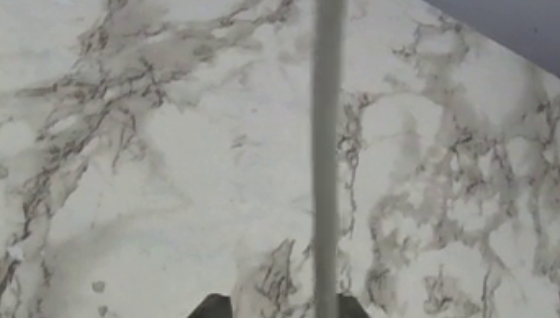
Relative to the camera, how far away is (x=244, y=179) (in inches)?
14.95

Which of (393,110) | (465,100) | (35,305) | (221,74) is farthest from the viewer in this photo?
(465,100)

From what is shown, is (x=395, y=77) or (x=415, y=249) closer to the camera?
(x=415, y=249)

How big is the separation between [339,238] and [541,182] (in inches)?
6.93

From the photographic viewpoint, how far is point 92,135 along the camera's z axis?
14.36 inches

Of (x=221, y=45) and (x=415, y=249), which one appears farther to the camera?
(x=221, y=45)

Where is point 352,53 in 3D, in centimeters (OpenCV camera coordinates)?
(5.1, -7.2, 49.4)

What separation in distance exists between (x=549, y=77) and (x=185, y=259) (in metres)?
0.371

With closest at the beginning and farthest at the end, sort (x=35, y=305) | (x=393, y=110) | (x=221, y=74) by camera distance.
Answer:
(x=35, y=305)
(x=221, y=74)
(x=393, y=110)

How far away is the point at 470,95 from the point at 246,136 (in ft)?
0.636

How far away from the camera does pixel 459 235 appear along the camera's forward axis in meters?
0.409

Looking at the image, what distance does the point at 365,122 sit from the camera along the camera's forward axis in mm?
449

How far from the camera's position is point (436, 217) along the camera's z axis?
413 mm

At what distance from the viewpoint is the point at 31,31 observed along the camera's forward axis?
1.310 feet

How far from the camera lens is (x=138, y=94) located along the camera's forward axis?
0.395 meters

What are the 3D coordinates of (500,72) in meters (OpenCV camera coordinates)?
(0.170, -0.066, 0.546)

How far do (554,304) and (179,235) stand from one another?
22.1 cm

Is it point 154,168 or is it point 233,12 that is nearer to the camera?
point 154,168

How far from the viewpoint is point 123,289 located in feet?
1.021

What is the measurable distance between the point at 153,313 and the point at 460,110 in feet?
0.917

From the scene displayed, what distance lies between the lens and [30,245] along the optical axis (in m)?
0.310

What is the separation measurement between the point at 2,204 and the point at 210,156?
109 millimetres

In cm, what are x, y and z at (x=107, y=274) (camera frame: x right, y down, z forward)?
(-7.6, 5.1, 31.4)
